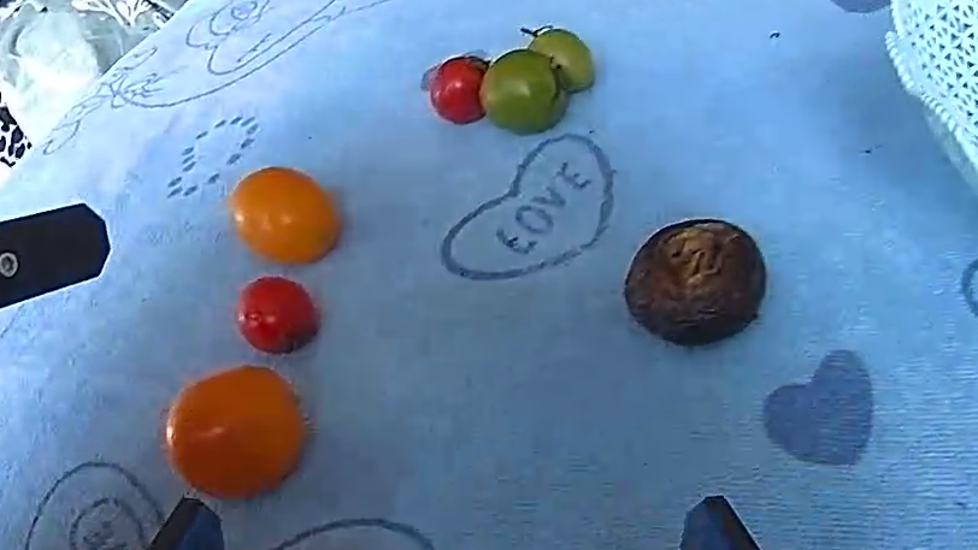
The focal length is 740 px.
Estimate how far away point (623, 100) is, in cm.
29.5
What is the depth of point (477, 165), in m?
0.292
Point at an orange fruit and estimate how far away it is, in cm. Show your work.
Position in the image: (236, 433)
Opposite edges: (217, 373), (252, 494)
Apparent span = sqrt((252 - 217)^2 + (494 - 373)^2) = 126 px
True span: about 3.6 cm
Depth = focal length * true span / apparent span = 740 * 3.6 / 126 = 21.1 cm
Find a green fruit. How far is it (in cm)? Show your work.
Position in the image: (524, 96)
Opposite edges: (484, 108), (559, 78)
Apparent span = sqrt((559 - 484)^2 + (108 - 78)^2) = 81 px
True span: about 3.3 cm
Depth = focal length * true span / apparent span = 740 * 3.3 / 81 = 30.1 cm
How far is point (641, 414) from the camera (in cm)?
19.1
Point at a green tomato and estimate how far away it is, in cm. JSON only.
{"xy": [564, 48], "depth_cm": 29.8}
